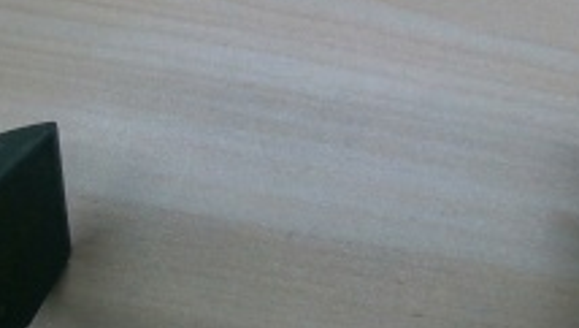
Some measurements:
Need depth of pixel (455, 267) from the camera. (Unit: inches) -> around 3.3 inches
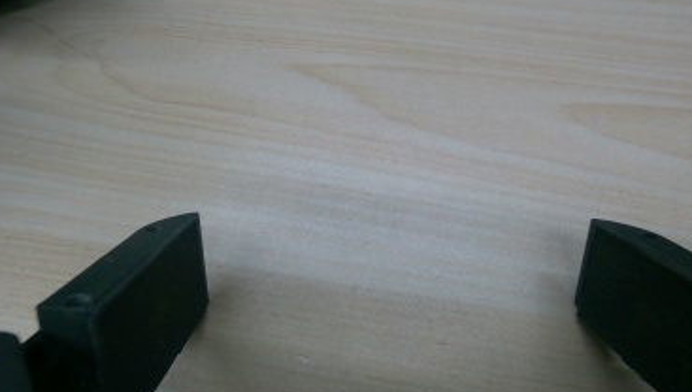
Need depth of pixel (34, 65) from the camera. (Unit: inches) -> around 4.7 inches
